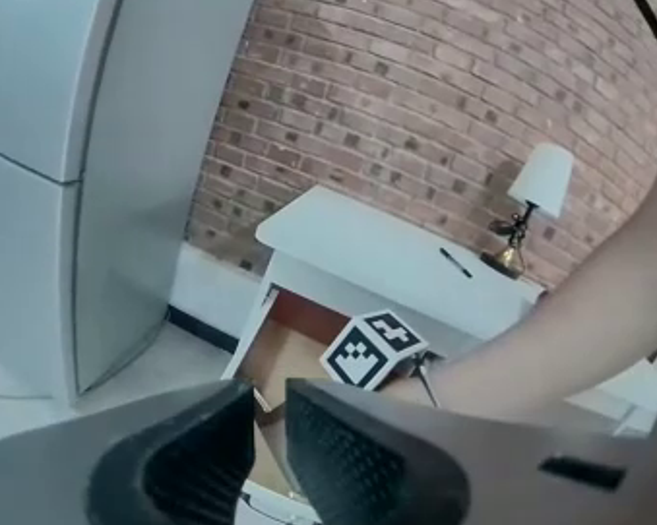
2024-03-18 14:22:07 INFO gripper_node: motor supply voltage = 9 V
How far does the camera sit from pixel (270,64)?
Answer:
In camera coordinates, pixel (270,64) has a depth of 0.779 m.
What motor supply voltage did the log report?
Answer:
The log reported a motor supply voltage of 9 V.
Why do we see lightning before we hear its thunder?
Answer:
Light travels much faster than sound, so the flash reaches us first.
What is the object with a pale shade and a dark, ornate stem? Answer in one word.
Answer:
Lamp
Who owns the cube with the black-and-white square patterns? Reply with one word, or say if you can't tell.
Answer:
Unknown
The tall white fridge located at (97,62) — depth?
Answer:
The tall white fridge located at (97,62) sits 0.298 m from the camera.
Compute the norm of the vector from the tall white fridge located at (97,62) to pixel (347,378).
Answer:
Between the tall white fridge located at (97,62) and pixel (347,378), the distance is 0.565 m.
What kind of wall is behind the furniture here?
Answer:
The wall behind the furniture is made of reddish-brown brick.
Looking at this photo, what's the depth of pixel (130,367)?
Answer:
The distance between the lens and pixel (130,367) is 0.833 m.
